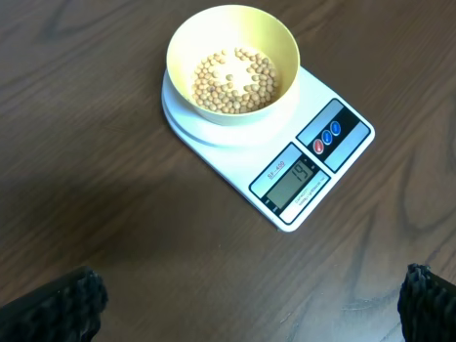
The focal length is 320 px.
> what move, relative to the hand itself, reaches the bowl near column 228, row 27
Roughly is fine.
left: 27 millimeters, up: 66 millimeters, forward: 279 millimeters
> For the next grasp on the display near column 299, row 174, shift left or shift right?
right
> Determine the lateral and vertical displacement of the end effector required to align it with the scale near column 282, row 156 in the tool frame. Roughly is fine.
right: 28 millimeters, down: 51 millimeters
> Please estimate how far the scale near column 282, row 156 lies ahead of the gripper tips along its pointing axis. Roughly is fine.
roughly 225 millimeters
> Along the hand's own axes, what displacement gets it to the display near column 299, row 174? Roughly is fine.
right: 45 millimeters, down: 66 millimeters, forward: 216 millimeters
